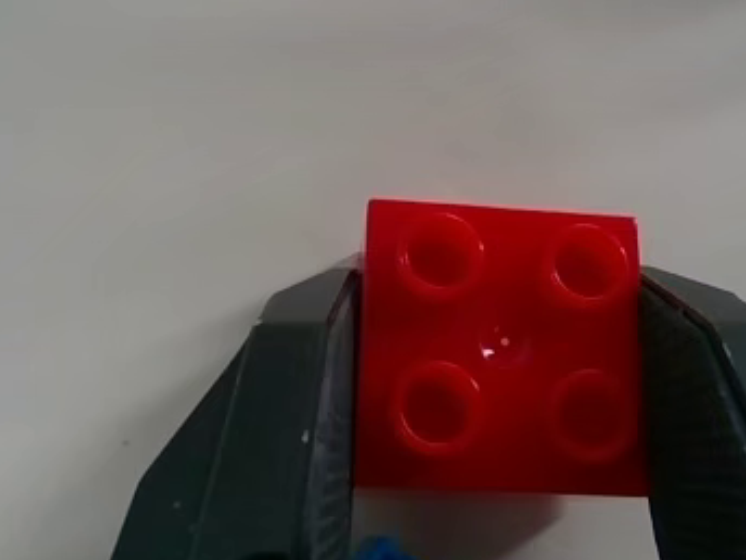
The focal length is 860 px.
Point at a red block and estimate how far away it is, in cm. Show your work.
Position in the image: (499, 385)
Endpoints: (499, 489), (511, 209)
Size in the image = √((511 − 499)² + (489 − 209)²) = 280 px
Actual size ≈ 3.1 cm
Depth = focal length × actual size / size in the image = 860 × 3.1 / 280 = 9.5 cm
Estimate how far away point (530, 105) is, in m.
0.12
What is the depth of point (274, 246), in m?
0.10
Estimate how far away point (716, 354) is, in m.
0.07
